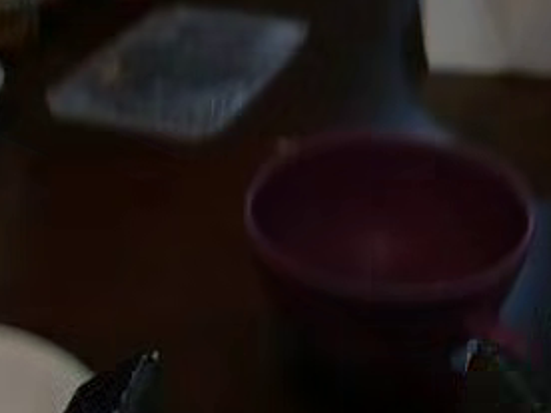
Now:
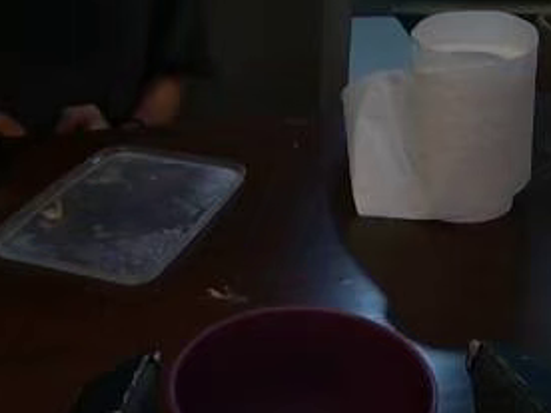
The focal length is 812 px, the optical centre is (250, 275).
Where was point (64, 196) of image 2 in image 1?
[121, 53]
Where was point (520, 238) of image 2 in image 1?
out of view
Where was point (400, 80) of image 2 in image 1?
out of view
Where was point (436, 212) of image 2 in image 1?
[514, 59]
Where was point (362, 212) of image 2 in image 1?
[434, 66]
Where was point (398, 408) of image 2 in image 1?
[488, 235]
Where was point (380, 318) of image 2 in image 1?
hidden
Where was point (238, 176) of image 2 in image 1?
[301, 31]
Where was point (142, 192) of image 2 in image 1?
[201, 49]
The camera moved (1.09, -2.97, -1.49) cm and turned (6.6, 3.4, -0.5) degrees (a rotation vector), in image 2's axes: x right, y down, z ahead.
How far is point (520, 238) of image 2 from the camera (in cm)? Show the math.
Same point in image 1: out of view, so can't triangulate
Depth by eye ≈ 50.1 cm
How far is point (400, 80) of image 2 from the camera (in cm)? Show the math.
Same point in image 1: out of view, so can't triangulate
Depth by eye ≈ 50.9 cm
